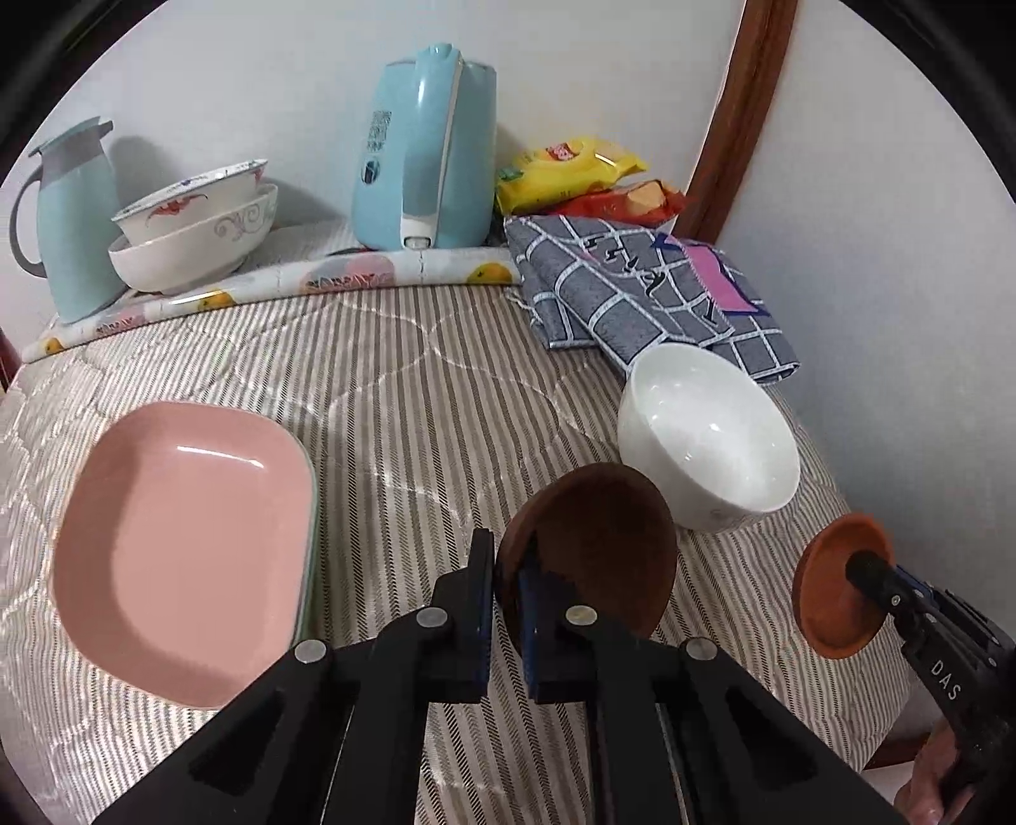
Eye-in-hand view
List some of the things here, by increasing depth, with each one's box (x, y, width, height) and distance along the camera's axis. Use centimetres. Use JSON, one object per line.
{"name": "white bowl", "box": [617, 343, 183, 189], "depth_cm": 23.0}
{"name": "light blue electric kettle", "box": [352, 44, 144, 206], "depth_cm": 23.8}
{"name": "gray checkered cloth", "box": [505, 215, 294, 168], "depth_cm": 25.0}
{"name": "rolled patterned sheet", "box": [22, 247, 498, 116], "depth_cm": 28.6}
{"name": "red snack bag", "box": [545, 180, 141, 48], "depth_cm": 31.2}
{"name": "yellow snack bag", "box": [495, 137, 153, 79], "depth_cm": 34.8}

